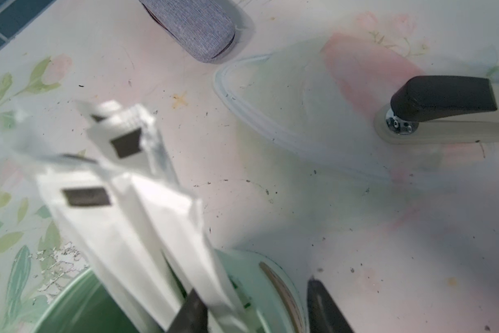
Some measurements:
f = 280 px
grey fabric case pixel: (185, 13)
